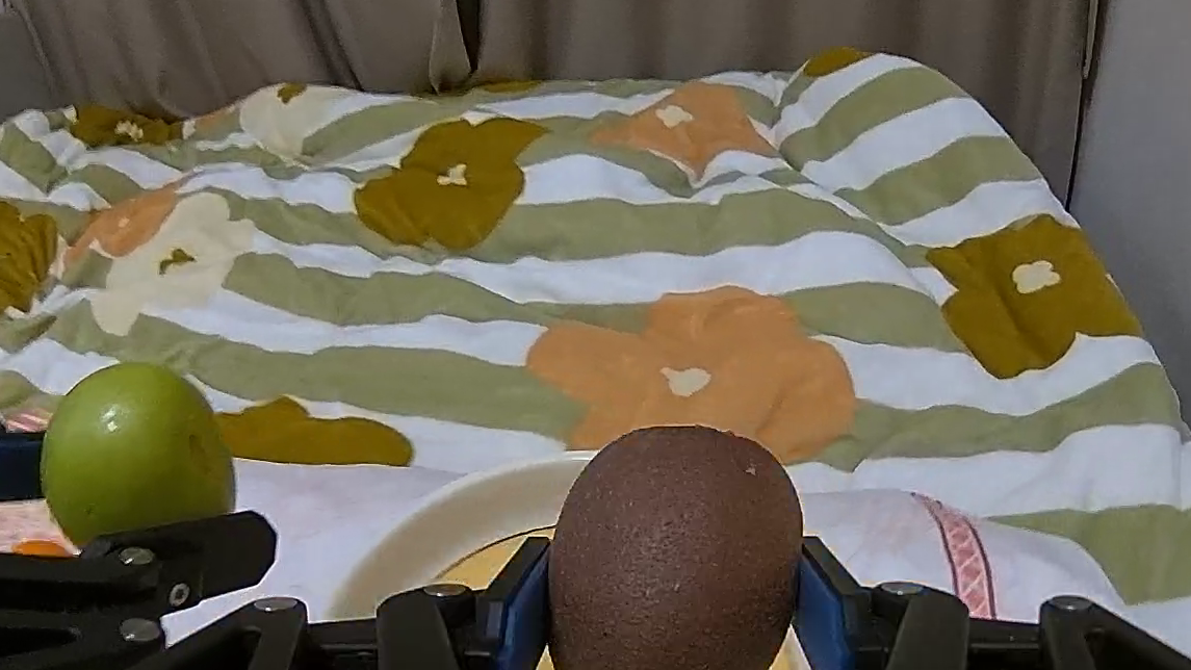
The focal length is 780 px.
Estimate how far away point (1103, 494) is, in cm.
49.5
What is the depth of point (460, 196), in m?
0.905
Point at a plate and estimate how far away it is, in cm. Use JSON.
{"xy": [438, 537], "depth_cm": 30.8}
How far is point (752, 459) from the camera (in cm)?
13.5
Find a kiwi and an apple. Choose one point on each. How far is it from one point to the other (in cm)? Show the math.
Kiwi: at (674, 578), depth ≈ 11.5 cm
Apple: at (136, 454), depth ≈ 14.2 cm
Gap in the image plane ≈ 11.9 cm
Depth gap = 14.2 − 11.5 = 2.7 cm
Distance = √(gap in the image plane² + depth gap²) = √(11.9² + 2.7²) = 12.2 cm
